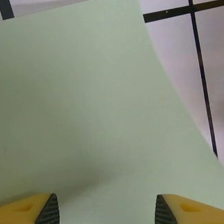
Prompt: how far sideways is the paper at x=55, y=97 from the tool tip
Answer in mm. Reply in plain English.
Response: Roughly 18 mm left.

Prompt: How much distance separates the camera from the paper at x=55, y=97 (mm)? Reply in plain English.
Response: Roughly 97 mm.

Prompt: In image space from the wrist cam, does the gripper go up or down toward the paper at x=55, y=97? Reply in plain English.
Response: Up, in its own frame.

